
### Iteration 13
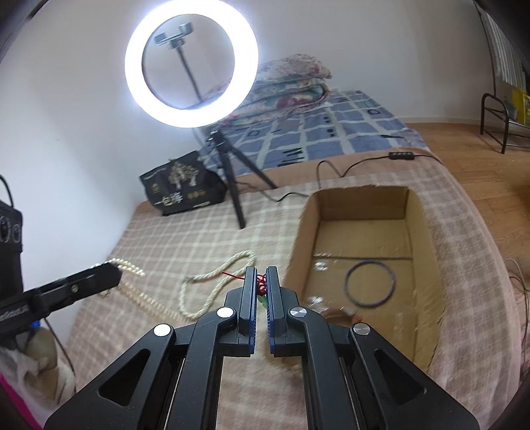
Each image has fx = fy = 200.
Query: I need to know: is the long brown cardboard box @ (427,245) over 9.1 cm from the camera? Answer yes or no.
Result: Yes
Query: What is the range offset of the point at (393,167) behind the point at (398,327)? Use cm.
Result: 20.9 cm
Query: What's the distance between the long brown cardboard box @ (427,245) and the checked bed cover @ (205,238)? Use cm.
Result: 40.6 cm

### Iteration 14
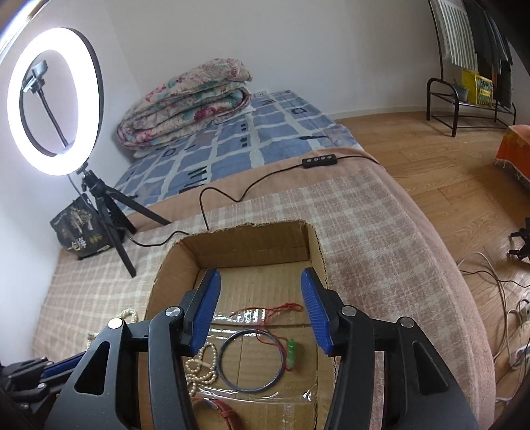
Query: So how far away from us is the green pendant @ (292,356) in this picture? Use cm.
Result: 16.1 cm

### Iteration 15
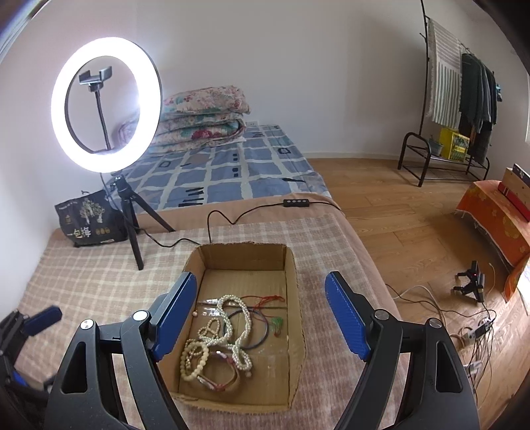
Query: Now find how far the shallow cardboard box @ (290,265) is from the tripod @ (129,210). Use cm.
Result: 34.0 cm
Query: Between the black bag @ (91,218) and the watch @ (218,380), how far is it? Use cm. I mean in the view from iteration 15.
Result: 49.0 cm

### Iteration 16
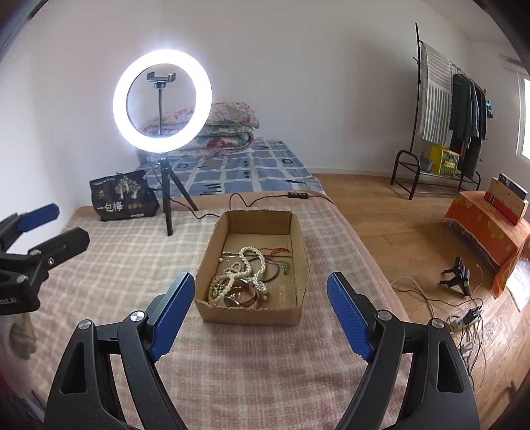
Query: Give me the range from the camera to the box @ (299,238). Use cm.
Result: 39.6 cm
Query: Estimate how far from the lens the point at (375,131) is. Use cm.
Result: 159.2 cm
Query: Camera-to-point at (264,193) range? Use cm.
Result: 69.2 cm
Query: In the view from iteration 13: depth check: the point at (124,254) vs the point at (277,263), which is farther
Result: The point at (124,254)
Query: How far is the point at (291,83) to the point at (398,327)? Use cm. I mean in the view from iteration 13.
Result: 105.3 cm
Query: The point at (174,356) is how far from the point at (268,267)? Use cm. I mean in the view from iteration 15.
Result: 22.4 cm
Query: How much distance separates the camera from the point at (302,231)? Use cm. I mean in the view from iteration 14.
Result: 20.8 cm
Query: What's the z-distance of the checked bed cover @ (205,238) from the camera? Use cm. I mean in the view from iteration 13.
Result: 43.2 cm
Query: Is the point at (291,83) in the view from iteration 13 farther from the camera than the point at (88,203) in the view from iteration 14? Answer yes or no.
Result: Yes
